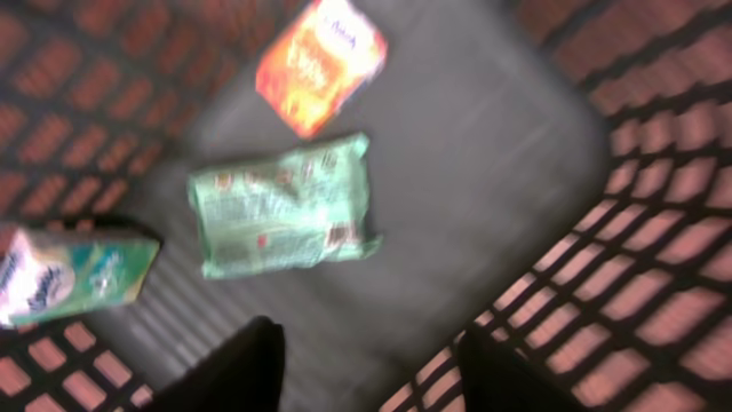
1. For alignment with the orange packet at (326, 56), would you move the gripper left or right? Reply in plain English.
Going by the photo, left.
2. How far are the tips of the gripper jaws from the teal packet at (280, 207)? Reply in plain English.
My estimate: 162 millimeters.
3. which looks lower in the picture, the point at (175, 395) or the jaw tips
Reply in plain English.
The point at (175, 395) is lower in the picture.
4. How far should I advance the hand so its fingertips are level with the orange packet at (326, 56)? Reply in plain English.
Roughly 179 millimeters ahead of the tips.
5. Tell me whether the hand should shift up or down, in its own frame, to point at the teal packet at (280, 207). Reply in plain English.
To aim directly at the teal packet at (280, 207), the end effector must shift, in its own frame, down.
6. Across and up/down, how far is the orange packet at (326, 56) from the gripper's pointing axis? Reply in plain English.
Shift 25 millimeters to the left and 55 millimeters up.
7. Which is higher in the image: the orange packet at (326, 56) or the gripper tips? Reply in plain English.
In the image, the orange packet at (326, 56) appears higher than the gripper tips.
